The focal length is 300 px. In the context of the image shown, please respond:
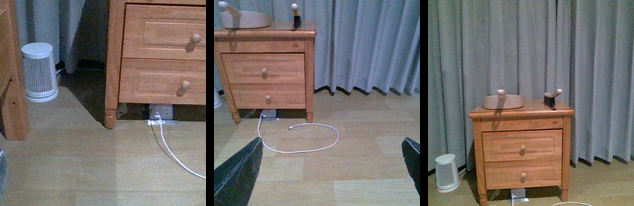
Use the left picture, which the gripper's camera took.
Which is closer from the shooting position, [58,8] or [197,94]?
[197,94]

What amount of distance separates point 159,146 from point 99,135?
18.4 cm

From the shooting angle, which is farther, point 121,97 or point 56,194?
point 121,97

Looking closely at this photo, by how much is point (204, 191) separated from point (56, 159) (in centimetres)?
40.3

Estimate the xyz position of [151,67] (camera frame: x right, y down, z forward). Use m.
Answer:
(0.137, -0.100, 0.850)

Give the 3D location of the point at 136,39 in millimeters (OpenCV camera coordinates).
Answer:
(90, -170, 801)

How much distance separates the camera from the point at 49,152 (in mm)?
866

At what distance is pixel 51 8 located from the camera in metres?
1.12

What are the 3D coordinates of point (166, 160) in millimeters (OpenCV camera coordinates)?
(179, 162, 857)

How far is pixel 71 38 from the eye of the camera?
1.19 meters

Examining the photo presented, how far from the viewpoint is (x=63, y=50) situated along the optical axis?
4.071 feet

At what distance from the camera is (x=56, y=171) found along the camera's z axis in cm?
80.4

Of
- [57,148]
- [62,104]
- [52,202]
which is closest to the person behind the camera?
[52,202]

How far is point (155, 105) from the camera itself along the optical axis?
3.392 feet

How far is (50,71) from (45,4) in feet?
0.83

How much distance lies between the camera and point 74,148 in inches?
34.87

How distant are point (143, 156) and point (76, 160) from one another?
0.19 meters

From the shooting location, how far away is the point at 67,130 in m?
0.95

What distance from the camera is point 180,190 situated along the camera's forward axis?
2.512ft

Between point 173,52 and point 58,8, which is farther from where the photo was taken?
point 58,8

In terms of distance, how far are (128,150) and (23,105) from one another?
33.2cm

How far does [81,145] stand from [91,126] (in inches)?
3.92

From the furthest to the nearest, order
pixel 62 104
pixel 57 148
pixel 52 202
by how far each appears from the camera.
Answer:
pixel 62 104
pixel 57 148
pixel 52 202
